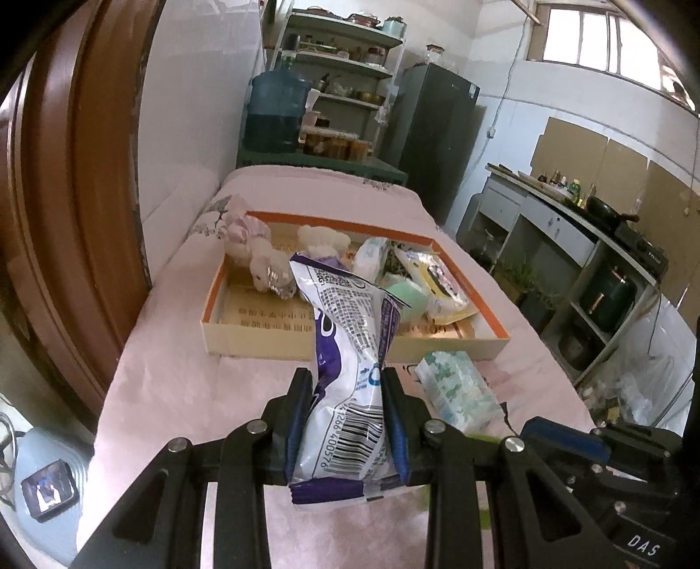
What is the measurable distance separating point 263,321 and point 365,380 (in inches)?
6.55

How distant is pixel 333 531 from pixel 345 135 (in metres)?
1.305

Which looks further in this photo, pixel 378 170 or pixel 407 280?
pixel 378 170

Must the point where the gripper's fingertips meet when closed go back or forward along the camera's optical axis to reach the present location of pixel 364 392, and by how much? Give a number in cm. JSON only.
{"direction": "back", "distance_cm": 4.2}

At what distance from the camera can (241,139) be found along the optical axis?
93.7 cm

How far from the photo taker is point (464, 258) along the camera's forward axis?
0.497 meters

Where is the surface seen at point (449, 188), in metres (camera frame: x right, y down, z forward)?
(0.995, -1.142, 2.300)

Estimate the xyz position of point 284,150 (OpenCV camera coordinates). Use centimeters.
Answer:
(-27.9, -69.7, 103.8)

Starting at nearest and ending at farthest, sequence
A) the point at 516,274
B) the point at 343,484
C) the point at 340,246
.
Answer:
the point at 343,484
the point at 340,246
the point at 516,274

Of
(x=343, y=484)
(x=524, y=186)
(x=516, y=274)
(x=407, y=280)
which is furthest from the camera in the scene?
(x=516, y=274)

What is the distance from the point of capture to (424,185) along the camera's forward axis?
87.12 inches

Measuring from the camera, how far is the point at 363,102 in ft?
5.762

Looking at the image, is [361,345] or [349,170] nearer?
[361,345]

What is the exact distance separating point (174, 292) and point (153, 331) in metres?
0.057

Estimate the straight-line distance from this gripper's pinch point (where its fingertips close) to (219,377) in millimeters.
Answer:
112

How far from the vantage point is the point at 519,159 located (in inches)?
62.82

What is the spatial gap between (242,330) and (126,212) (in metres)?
0.157

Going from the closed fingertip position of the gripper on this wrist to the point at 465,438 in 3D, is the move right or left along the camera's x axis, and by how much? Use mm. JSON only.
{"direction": "right", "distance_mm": 37}

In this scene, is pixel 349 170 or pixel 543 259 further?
pixel 543 259

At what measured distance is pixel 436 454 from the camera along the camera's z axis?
0.068m

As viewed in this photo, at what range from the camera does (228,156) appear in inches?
28.10

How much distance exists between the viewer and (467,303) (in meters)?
0.309

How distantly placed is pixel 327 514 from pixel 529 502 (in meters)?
0.128

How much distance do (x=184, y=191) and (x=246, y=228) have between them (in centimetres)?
19.9

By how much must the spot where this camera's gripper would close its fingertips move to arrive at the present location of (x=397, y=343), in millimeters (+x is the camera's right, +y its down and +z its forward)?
(42, -4, 89)

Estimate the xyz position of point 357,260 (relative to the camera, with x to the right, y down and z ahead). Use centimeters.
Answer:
(1.0, -4.2, 24.6)

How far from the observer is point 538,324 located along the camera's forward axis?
1.111 meters
